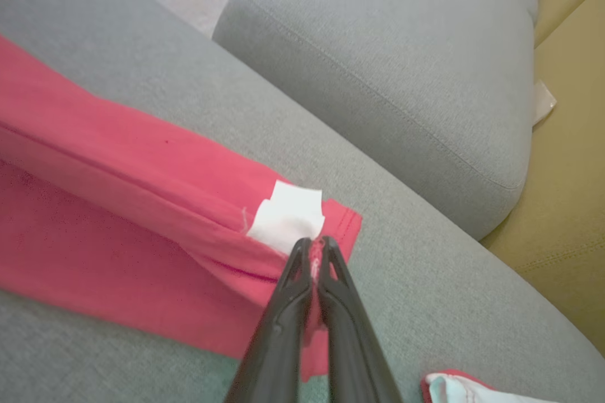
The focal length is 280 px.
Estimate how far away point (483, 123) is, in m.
0.414
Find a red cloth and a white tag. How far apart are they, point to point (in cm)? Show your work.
Red cloth: pixel (113, 261), depth ≈ 12.8 cm
White tag: pixel (544, 97), depth ≈ 60.4 cm
Difference in the image plane ≈ 68.9 cm
Depth difference = 60.4 - 12.8 = 47.6 cm
Total distance = sqrt(difference in the image plane^2 + depth difference^2) = sqrt(68.9^2 + 47.6^2) = 83.7 cm
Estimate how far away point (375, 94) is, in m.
0.385
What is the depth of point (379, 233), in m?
0.214
